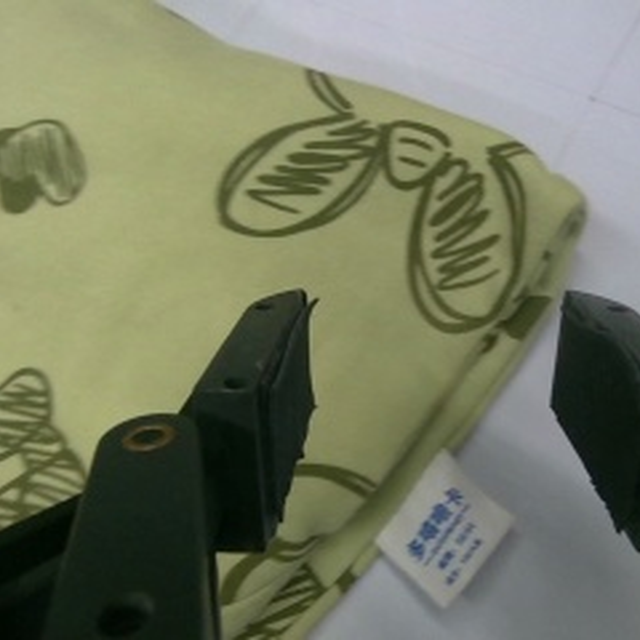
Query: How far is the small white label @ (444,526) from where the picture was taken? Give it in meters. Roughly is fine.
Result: 0.13 meters.
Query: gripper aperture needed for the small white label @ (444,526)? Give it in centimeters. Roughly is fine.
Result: 2 centimeters.
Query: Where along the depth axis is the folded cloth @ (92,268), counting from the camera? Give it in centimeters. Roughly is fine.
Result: 15 centimeters.
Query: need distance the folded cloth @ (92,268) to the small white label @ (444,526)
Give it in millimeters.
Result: 107 millimeters.
